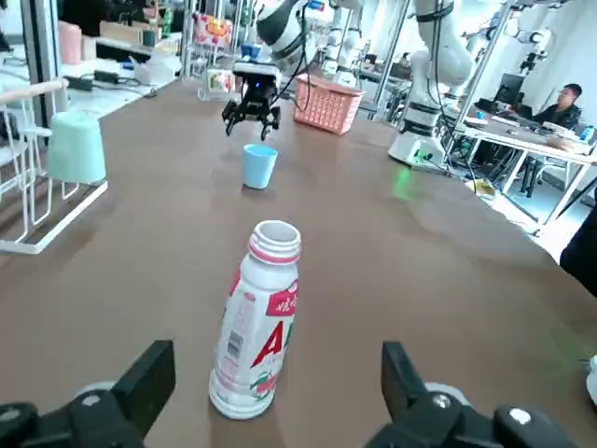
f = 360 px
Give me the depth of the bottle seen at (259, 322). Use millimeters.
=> Estimated at 289 millimeters.
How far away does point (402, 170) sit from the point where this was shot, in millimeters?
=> Estimated at 1236 millimeters.
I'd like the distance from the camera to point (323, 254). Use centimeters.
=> About 64.8 centimeters from the camera.
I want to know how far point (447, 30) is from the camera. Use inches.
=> I'd estimate 42.0 inches.
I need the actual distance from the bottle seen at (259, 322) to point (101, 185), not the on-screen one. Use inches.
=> Roughly 20.2 inches in a straight line.
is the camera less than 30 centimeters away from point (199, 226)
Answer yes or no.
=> no
